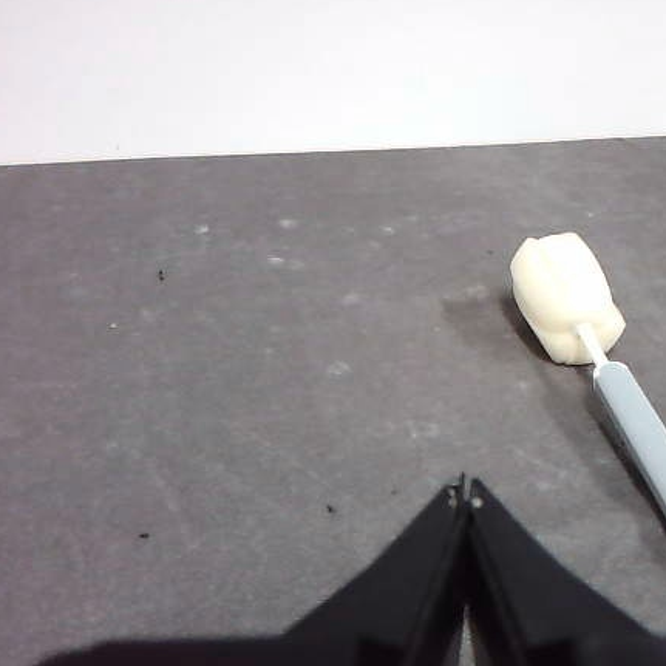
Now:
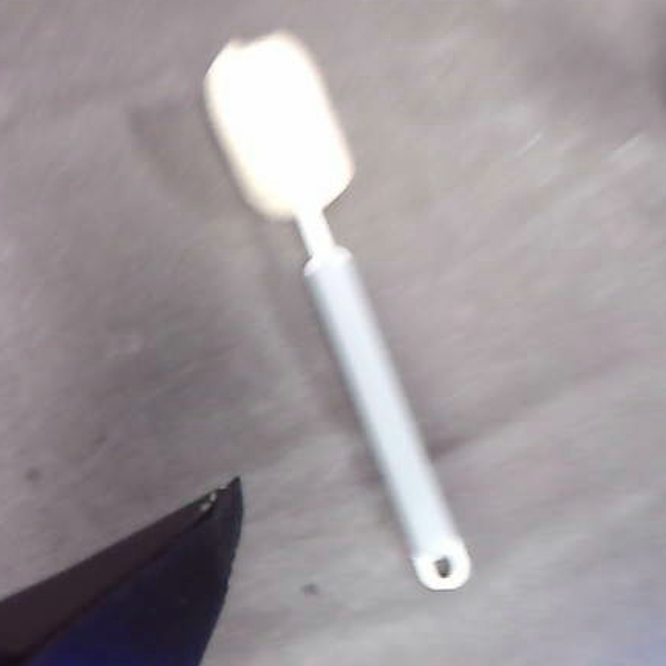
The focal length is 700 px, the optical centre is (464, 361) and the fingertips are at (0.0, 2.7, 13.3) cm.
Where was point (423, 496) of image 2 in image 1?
out of view
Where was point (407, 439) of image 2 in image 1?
out of view
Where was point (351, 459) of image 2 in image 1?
[642, 537]
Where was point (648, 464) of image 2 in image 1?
out of view
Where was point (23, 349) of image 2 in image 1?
[341, 427]
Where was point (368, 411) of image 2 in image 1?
[660, 487]
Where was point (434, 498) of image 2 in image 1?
out of view
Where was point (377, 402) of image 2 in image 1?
out of view
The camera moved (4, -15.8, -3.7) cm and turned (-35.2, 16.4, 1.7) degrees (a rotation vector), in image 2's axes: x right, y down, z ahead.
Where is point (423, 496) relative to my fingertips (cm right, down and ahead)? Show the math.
In image 1: out of view, so can't triangulate
Depth by eye ≈ 31.6 cm
Right of the camera = (x − centre x) × depth ÷ focal length = (423 − 464) × 31.6 ÷ 700 = -1.9 cm
Down from the camera = (y − centre y) × depth ÷ focal length = (496 − 361) × 31.6 ÷ 700 = 6.1 cm
Offset = (right, down, depth) − fingertips = (-1.9, 6.1, 31.6) − (0.0, 2.7, 13.3) = (-1.9, 3.4, 18.3) cm
Between the fingers? no
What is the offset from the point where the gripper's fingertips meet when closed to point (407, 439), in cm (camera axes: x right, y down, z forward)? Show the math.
In image 1: out of view, so can't triangulate
Depth by eye ≈ 32.3 cm
Right of the camera = (x − centre x) × depth ÷ focal length = (407 − 464) × 32.3 ÷ 700 = -2.6 cm
Down from the camera = (y − centre y) × depth ÷ focal length = (439 − 361) × 32.3 ÷ 700 = 3.6 cm
Offset = (right, down, depth) − fingertips = (-2.6, 3.6, 32.3) − (0.0, 2.7, 13.3) = (-2.6, 0.9, 19.0) cm
Between the fingers? no
